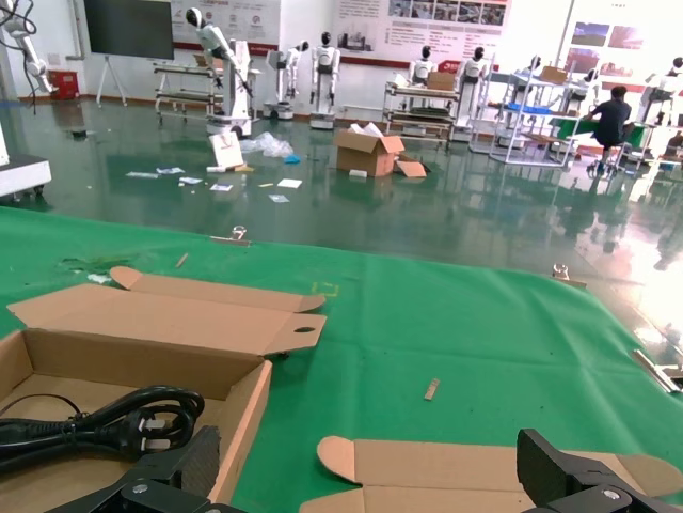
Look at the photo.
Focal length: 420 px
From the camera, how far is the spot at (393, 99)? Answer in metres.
5.550 m
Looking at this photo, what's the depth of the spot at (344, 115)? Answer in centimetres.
579.0 cm
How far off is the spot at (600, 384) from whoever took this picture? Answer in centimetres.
47.4 cm
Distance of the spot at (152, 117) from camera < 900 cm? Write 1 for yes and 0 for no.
1
